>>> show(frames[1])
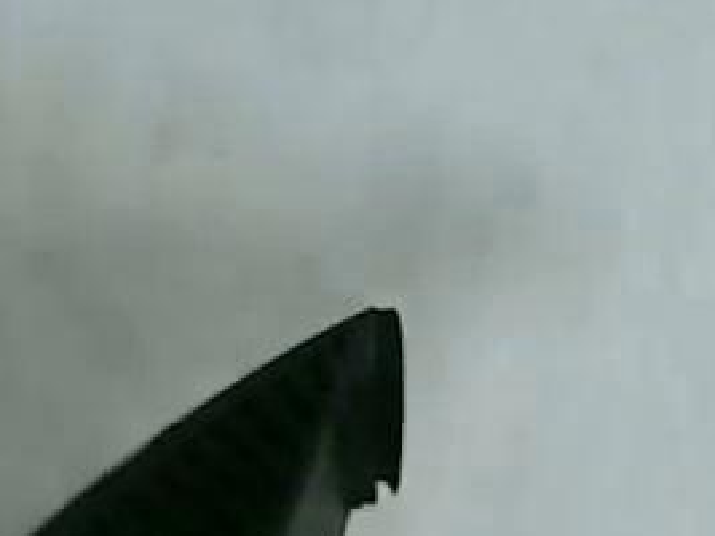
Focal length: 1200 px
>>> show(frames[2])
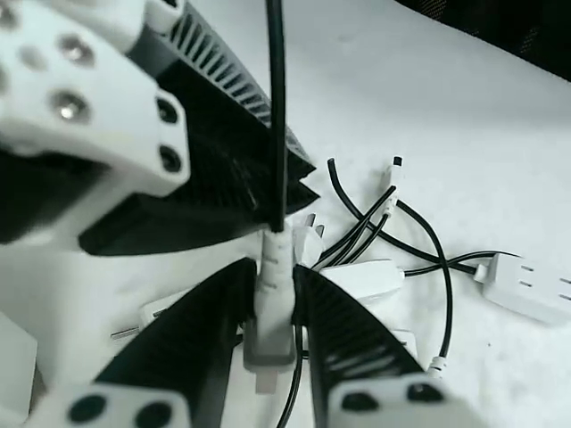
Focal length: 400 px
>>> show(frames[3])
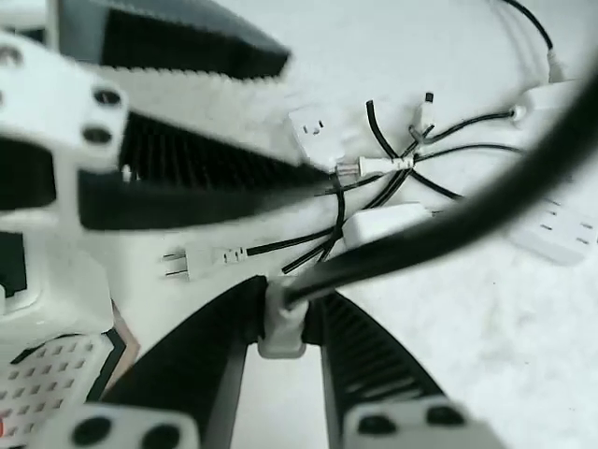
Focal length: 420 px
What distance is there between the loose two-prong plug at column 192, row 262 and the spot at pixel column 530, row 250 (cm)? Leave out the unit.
22.0
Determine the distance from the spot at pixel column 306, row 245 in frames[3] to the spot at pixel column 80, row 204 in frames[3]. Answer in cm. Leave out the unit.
19.8
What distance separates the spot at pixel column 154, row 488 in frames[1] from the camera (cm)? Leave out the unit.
10.4
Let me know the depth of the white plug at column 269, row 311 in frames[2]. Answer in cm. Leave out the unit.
11.8
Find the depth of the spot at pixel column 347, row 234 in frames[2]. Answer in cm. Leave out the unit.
27.3
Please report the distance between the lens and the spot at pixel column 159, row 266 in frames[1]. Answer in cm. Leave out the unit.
16.5
